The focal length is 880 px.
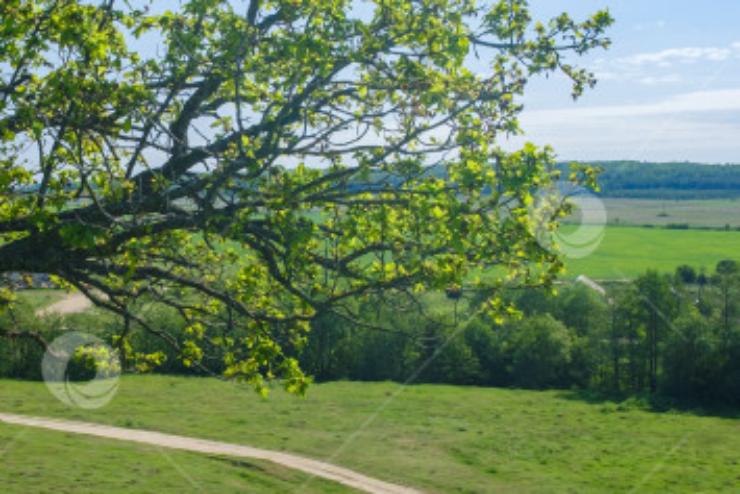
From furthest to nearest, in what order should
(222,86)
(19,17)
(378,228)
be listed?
(378,228) > (222,86) > (19,17)

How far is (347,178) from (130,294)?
257 centimetres

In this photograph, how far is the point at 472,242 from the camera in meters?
8.93

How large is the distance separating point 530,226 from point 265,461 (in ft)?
237

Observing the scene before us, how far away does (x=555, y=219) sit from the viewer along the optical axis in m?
9.71

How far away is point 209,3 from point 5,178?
268 cm

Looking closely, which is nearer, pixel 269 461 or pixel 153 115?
pixel 153 115

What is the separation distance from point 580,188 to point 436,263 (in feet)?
5.45

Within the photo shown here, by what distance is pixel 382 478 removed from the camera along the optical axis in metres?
76.5

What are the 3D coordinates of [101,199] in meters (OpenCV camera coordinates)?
(-2.51, -0.45, 7.99)

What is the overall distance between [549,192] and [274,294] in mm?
3861

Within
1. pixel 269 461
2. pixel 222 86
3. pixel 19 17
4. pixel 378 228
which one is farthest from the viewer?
pixel 269 461

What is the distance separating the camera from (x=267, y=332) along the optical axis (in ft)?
33.4

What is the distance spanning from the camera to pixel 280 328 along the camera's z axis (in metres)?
11.3

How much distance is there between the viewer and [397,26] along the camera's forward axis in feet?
32.0

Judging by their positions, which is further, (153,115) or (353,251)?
(353,251)

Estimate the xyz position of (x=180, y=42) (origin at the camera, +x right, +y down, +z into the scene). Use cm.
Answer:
(-184, -199, 839)

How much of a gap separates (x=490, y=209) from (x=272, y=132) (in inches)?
89.5

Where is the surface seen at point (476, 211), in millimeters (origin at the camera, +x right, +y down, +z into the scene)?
(978, -346, 8907)

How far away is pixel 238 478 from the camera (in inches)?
2803

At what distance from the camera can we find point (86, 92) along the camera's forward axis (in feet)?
24.0

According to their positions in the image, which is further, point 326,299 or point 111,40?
point 326,299

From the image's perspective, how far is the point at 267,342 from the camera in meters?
9.71
